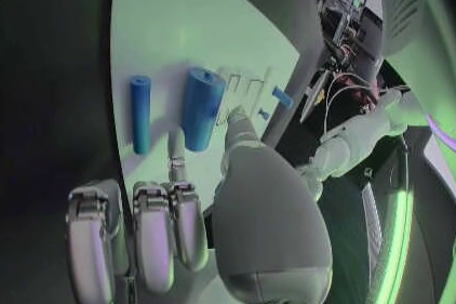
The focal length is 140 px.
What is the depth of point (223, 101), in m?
0.16
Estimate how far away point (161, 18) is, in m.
0.07
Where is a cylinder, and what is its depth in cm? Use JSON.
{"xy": [205, 89], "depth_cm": 10.8}
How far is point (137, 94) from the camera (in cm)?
8.3
